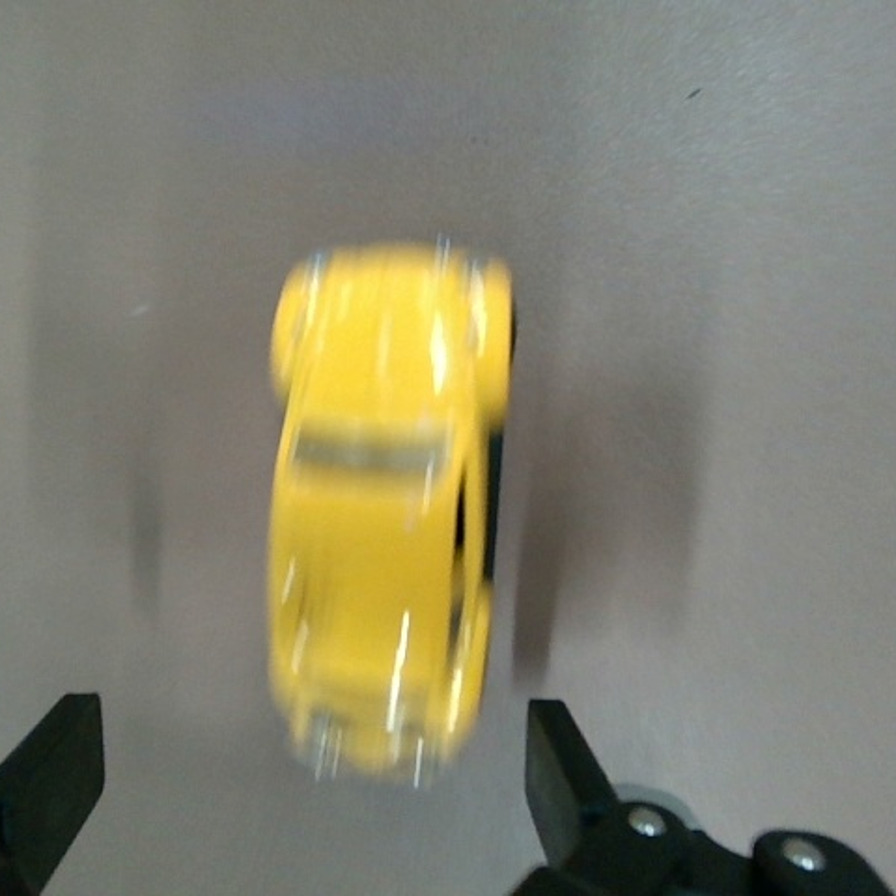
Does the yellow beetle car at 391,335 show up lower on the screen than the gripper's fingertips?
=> no
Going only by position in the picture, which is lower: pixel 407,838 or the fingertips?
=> pixel 407,838
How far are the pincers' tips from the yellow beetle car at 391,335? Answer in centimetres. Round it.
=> 9
